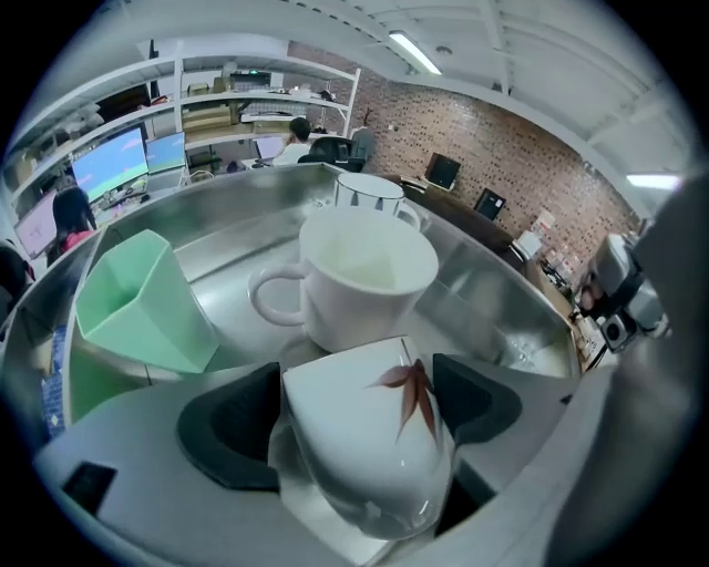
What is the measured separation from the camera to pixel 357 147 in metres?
3.54

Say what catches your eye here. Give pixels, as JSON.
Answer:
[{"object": "red leaf motif", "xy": [410, 385]}, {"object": "stainless-steel cart", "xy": [493, 316]}, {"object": "plain white handled ceramic mug", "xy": [357, 278]}, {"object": "pale green angular plastic tumbler", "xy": [139, 305]}]

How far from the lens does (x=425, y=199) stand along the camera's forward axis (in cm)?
44.9

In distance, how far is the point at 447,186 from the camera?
2.57 meters

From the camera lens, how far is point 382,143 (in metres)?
3.30

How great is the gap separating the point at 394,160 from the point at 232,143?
327.8 centimetres

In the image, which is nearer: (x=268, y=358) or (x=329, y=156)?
(x=268, y=358)

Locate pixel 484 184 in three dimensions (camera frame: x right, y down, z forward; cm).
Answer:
(233.7, -174.9, 235.7)

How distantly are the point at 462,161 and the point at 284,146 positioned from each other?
3.12 meters

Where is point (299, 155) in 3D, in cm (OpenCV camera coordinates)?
(-41.6, -92.1, 103.4)

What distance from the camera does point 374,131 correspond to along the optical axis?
127.24 inches

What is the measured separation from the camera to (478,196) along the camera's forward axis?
8.353 ft

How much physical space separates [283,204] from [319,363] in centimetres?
26.8

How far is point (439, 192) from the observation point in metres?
0.43

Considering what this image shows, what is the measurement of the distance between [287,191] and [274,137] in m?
1.64

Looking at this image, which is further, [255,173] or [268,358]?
[255,173]

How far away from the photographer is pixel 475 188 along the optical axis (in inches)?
98.73
